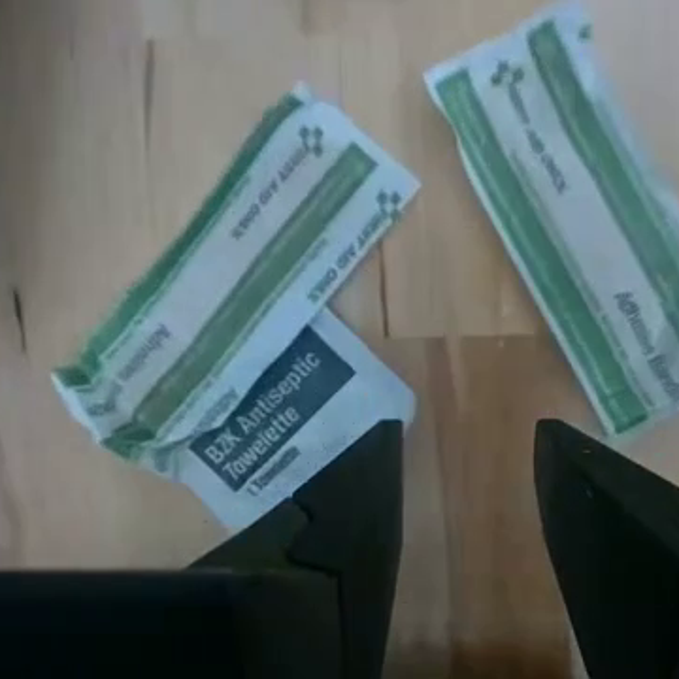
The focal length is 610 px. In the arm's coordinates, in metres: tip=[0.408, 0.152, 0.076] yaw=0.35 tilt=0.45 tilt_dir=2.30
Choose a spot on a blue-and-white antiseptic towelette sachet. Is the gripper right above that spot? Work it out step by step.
Blue-and-white antiseptic towelette sachet: at (283, 421)
Going straight down, the gripper lands at: (482, 442)
Gap right in the picture ≈ -0.041 m
Gap up in the picture ≈ 0.004 m
Picture right, in the arm's axes = (cos(yaw), sin(yaw)) = (cos(0.35), sin(0.35)) = (0.939, 0.343)
Picture up, in the arm's axes = (-sin(yaw), cos(yaw)) = (-0.343, 0.939)
Move = gap right × picture right + gap up × picture up = -0.041 × (0.939, 0.343) + 0.004 × (-0.343, 0.939) = (-0.040, -0.010) m
Goal = tip + move = (0.408, 0.152) + (-0.040, -0.010) = (0.368, 0.142) m
Length of the move = √((-0.040)² + (-0.010)²) = 0.041 m
Lined up (within 0.02 m)? 0.041 ≥ 0.02, so no
